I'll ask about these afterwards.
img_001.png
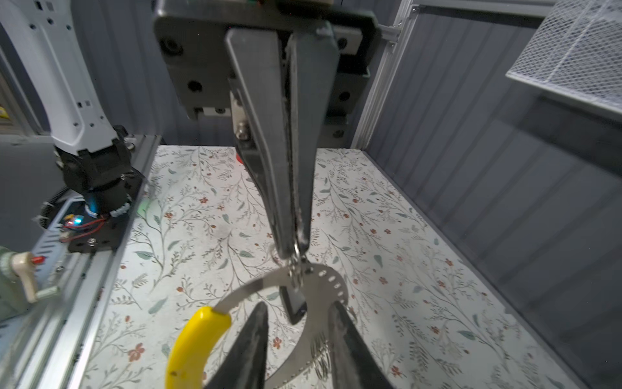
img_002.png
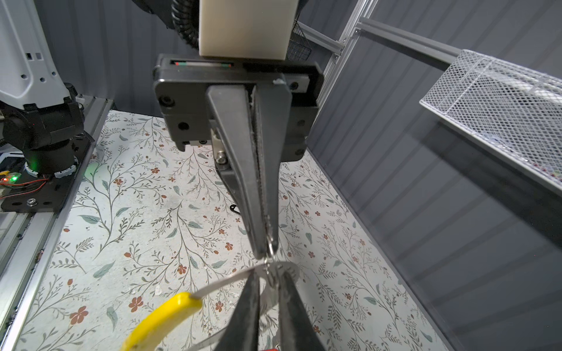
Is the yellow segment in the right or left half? left
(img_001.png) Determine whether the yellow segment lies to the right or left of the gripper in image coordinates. left
